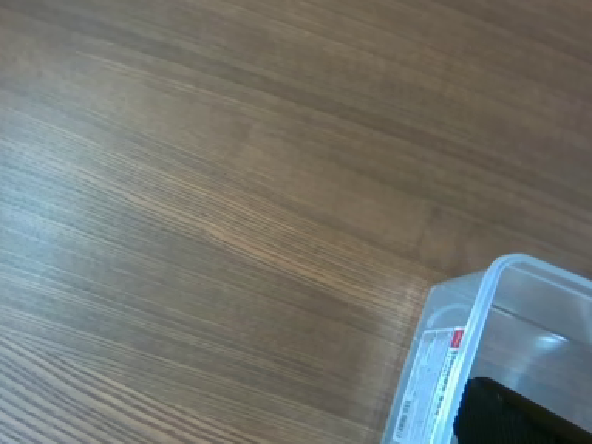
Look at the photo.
depth to the point at 42,208 (cm): 35.7
camera depth of the point at 271,382 (cm): 37.1
depth at the point at 549,424 (cm): 7.8
dist the point at 496,339 to the point at 543,423 (cm): 36.7
the point at 308,222 camera range (cm): 40.4
viewer distance to the point at 543,423 (cm): 7.9
camera depth of the point at 33,99 (cm): 37.2
